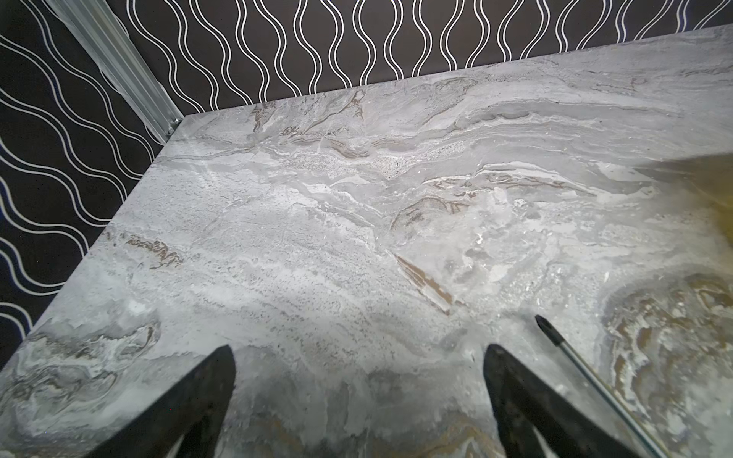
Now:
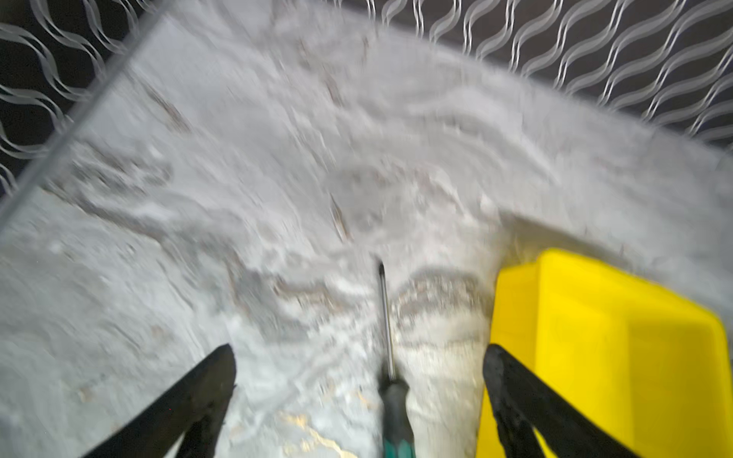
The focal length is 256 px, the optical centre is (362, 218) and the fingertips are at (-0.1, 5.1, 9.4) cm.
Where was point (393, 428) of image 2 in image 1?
out of view
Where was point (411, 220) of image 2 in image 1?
[528, 233]
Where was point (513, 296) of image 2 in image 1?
out of view
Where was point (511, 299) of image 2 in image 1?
out of view
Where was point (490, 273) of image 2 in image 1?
[722, 254]
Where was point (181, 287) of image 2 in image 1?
out of view
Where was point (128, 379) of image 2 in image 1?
out of view
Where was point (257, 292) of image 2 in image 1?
out of view
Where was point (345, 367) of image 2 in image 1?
out of view
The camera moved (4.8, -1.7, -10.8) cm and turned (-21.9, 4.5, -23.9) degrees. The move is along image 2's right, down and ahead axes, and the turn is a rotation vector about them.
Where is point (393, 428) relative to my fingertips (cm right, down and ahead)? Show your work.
Same point in image 1: out of view, so can't triangulate
Estimated depth ≈ 21.5 cm
Right of the camera ≈ 2.6 cm
Down from the camera ≈ 16.5 cm
Offset = (right, down, depth) - fingertips = (2.6, 16.5, 21.5) - (-0.1, 5.1, 9.4) = (2.7, 11.4, 12.1) cm
Would the fingertips close on that exact spot? no
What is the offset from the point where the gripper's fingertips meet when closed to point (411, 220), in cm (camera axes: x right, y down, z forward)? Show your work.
Same point in image 1: (528, 233)
Lens distortion: small
With the camera's turn undone = (528, 233) rotated by (21.9, -4.5, 23.9) degrees = (502, 198)
Parallax in x = 502 - 411 = 91 px
Pixels from centre = 502 - 362 = 140 px
Depth = (focal length * move right - pixels from centre * move ahead) / parallax = (256 * 4.8 - 140 * (-10.8)) / 91 = (1228.8 - (-1512)) / 91 = 2740.8 / 91 = 30.1 cm
Right of the camera = (x - centre x) * depth / focal length = (411 - 362) * 30.1 / 256 = 5.8 cm
Down from the camera = (y - centre y) * depth / focal length = (220 - 218) * 30.1 / 256 = 0.2 cm
Offset = (right, down, depth) - fingertips = (5.8, 0.2, 30.1) - (-0.1, 5.1, 9.4) = (5.9, -4.9, 20.7) cm
Would the fingertips close on that exact spot? no
